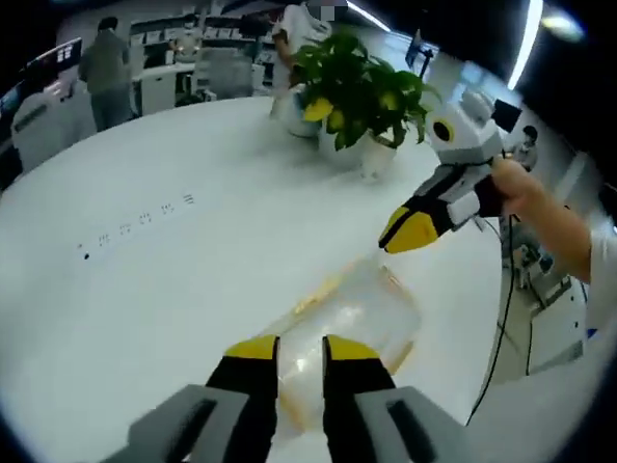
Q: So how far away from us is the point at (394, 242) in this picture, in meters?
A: 0.193 meters, roughly.
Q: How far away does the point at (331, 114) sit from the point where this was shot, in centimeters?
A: Roughly 38.7 centimeters.
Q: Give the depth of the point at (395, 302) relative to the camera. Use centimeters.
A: About 30.2 centimeters.
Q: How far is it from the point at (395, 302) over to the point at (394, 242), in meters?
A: They're about 0.156 meters apart.
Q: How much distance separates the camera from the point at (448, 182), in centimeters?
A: 19.7 centimeters from the camera.
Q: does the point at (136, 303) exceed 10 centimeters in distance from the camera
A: yes
